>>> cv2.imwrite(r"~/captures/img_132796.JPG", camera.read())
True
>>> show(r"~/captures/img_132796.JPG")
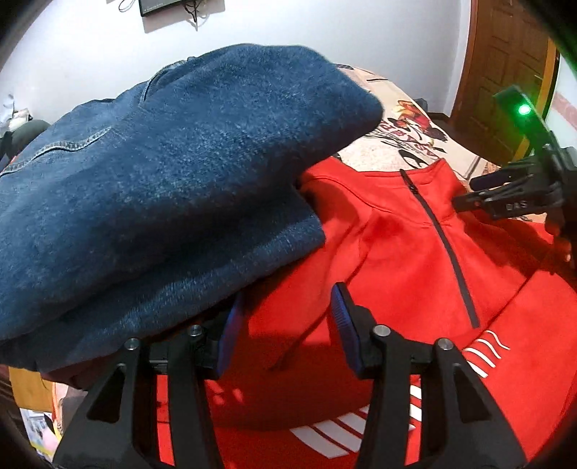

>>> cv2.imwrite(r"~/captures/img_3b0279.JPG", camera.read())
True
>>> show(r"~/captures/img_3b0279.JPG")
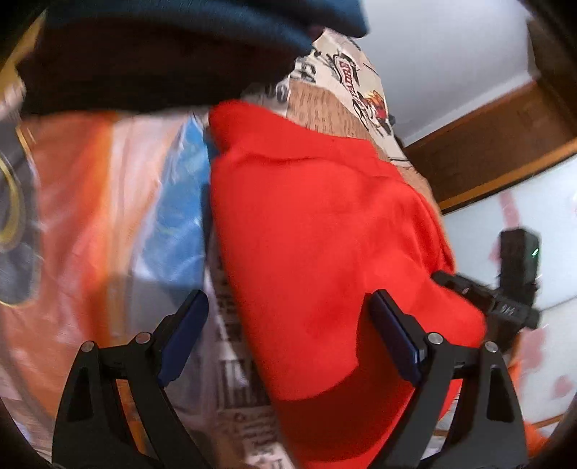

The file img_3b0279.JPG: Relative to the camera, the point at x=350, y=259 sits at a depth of 10.7 cm.
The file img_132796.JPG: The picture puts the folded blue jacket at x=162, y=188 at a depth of 4.4 cm.
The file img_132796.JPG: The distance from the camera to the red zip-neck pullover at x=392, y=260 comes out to 15.3 cm.
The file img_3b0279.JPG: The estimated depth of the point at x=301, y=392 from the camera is 8.1 cm.
